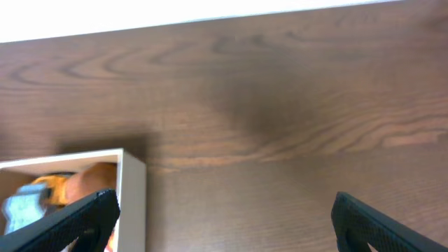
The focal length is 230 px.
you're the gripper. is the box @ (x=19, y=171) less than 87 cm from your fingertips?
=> Yes
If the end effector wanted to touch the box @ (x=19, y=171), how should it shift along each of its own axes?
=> Left: 30.6 cm, down: 13.3 cm, forward: 20.5 cm
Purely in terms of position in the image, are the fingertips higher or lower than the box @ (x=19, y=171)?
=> Lower
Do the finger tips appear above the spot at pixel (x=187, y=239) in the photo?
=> Yes
